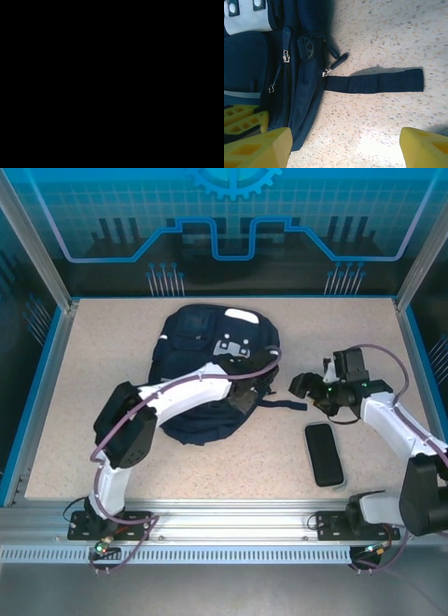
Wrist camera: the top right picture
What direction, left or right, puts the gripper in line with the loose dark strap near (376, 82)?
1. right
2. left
1
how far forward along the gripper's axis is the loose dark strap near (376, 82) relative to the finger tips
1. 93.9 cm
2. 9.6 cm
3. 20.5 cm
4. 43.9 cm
2
